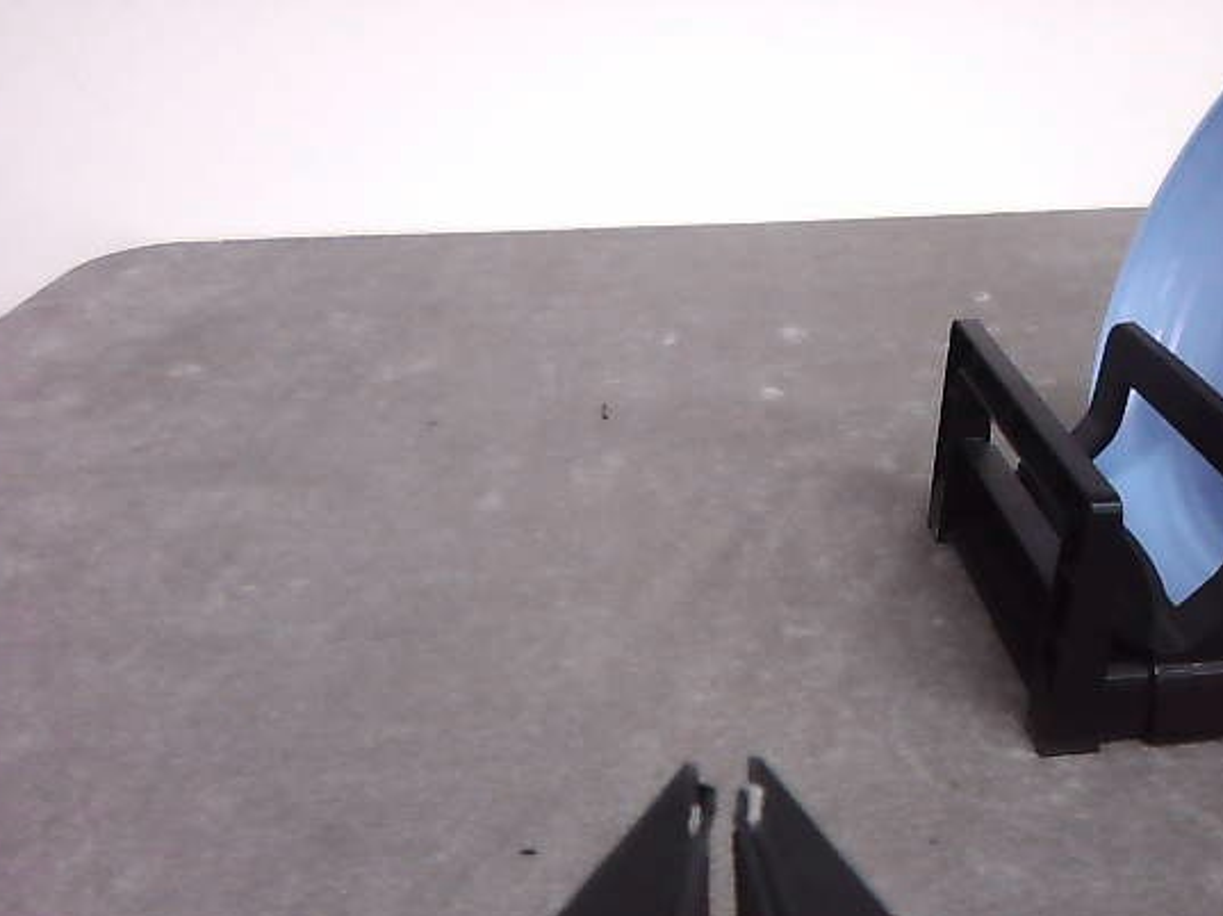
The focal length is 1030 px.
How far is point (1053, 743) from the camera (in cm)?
28.3
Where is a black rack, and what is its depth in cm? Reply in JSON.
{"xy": [1119, 661], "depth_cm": 28.0}
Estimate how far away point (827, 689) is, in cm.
30.8
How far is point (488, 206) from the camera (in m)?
0.691
